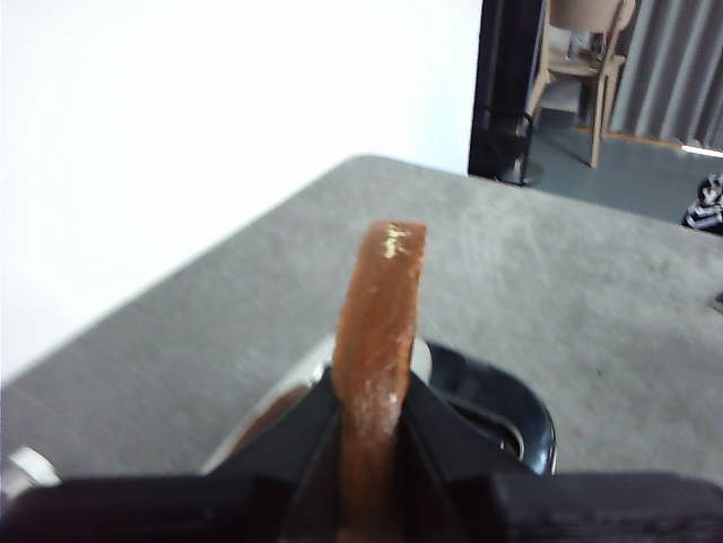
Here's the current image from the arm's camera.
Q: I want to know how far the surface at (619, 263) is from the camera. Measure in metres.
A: about 0.709 metres
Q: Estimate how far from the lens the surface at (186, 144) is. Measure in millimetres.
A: about 674 millimetres
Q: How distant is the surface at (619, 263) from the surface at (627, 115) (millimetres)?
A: about 2894 millimetres
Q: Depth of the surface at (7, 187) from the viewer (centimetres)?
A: about 49.7 centimetres
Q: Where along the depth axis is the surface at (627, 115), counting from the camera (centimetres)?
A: about 315.4 centimetres
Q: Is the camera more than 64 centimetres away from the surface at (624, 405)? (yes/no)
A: no
